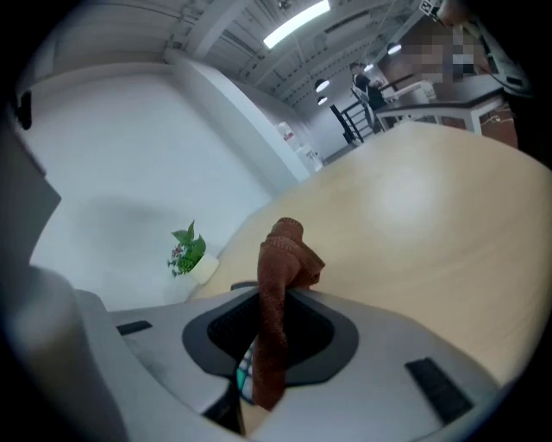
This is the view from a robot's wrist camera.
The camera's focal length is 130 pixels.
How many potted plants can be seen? There is one potted plant.
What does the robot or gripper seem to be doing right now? Gripping a brown cloth
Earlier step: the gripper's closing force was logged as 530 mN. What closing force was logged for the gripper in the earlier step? 530 mN
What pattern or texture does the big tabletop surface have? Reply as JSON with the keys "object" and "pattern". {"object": "tabletop", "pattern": "plain, smooth light wood tone"}
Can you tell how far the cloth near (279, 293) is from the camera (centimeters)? 8.8 centimeters
